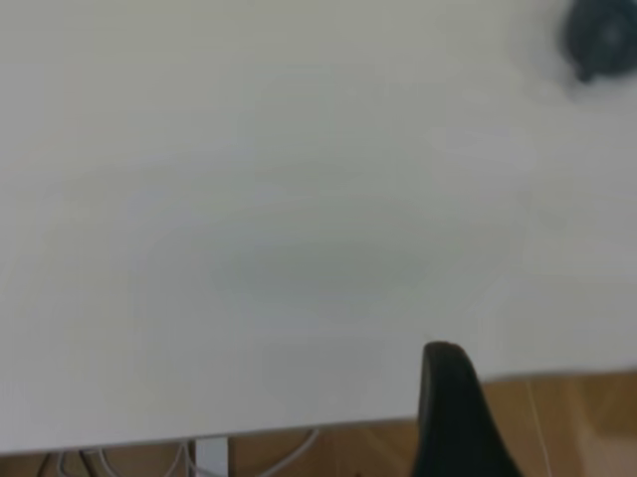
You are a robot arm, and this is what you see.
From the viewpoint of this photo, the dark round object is 50.1 cm away.
